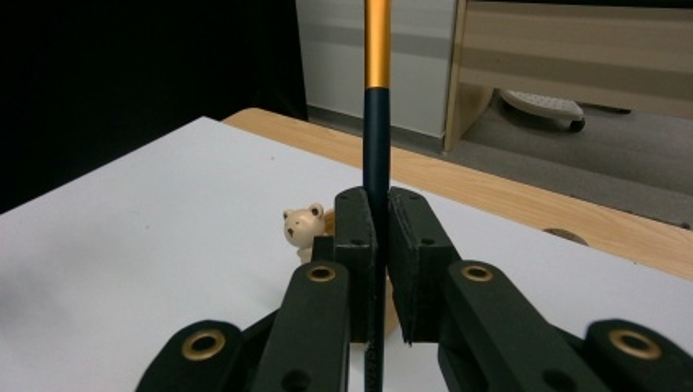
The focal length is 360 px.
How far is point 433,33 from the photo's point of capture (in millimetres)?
1312

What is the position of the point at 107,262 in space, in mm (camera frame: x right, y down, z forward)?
(-235, 64, 348)

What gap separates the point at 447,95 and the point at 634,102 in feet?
1.987

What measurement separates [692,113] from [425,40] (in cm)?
86.2

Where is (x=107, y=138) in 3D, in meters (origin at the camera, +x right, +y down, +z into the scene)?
(-0.642, -0.159, 0.951)

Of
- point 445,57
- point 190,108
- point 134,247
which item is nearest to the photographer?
point 134,247

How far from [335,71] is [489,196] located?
1386 millimetres

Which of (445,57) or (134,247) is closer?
(134,247)

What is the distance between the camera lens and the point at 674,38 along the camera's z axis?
998 mm

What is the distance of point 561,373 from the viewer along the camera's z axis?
0.153ft

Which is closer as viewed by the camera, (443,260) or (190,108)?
(443,260)

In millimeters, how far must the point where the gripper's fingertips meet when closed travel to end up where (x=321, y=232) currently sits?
119

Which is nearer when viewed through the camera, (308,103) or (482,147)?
(482,147)

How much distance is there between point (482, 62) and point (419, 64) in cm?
23.9

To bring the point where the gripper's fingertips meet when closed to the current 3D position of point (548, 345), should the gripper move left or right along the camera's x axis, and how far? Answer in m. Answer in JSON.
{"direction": "right", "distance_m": 0.021}

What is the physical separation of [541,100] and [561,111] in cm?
10.4

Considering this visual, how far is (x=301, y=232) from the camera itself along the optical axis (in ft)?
0.731

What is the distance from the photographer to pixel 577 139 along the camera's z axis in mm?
1598

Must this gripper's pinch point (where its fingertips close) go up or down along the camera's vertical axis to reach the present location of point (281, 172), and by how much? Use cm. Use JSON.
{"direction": "up", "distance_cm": 3.9}

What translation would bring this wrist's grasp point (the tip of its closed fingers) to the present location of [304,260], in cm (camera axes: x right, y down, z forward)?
(-3.5, 3.3, 11.6)

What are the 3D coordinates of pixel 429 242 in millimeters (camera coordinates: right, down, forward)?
(19, 10, 78)

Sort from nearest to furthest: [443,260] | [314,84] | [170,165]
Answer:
[443,260] → [170,165] → [314,84]

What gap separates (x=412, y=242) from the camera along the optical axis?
79 mm

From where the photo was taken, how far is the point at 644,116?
5.629 feet

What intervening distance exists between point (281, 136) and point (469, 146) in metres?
1.252

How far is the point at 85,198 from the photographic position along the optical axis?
0.435m

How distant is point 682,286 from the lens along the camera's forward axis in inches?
11.05
